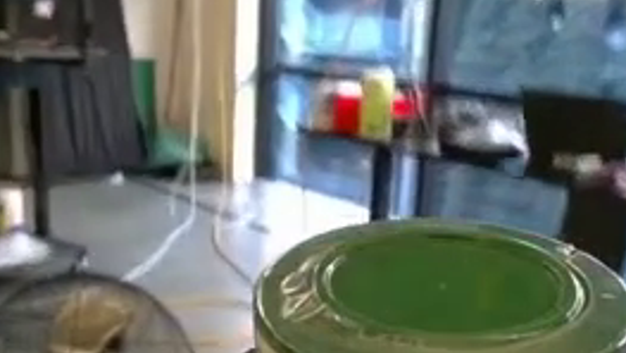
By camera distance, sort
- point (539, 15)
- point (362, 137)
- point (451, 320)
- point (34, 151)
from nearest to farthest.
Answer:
point (451, 320) < point (362, 137) < point (34, 151) < point (539, 15)

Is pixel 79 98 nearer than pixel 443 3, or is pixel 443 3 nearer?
pixel 443 3

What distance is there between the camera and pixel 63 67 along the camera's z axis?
3.216m

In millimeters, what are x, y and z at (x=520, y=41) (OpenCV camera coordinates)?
(1049, -673, 3912)

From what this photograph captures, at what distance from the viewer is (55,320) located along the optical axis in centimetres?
166.9

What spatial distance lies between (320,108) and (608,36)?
158.1 cm

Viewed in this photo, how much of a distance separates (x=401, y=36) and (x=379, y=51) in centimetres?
17.7

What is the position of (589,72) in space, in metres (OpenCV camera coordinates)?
(1.315, -0.489, 3.648)

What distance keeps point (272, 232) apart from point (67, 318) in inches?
99.92

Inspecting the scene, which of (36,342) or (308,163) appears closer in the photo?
(36,342)

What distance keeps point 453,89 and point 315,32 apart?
1.093m

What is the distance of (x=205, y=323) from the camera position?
114.23 inches

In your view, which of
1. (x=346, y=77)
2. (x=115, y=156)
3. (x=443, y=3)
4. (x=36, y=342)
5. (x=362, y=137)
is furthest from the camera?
(x=115, y=156)

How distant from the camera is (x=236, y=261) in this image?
12.072 feet

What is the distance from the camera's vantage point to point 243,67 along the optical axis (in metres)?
5.174

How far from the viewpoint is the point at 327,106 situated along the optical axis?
2789 mm

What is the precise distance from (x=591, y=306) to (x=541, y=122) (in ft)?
7.841

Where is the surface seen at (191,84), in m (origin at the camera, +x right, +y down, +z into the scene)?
(-0.798, -0.596, 5.260)

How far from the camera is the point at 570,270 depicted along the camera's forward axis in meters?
0.091

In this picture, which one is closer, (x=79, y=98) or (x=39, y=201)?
(x=39, y=201)

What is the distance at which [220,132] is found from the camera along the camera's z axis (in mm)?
5251

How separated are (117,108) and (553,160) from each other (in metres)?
3.541

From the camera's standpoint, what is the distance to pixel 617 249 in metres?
3.449
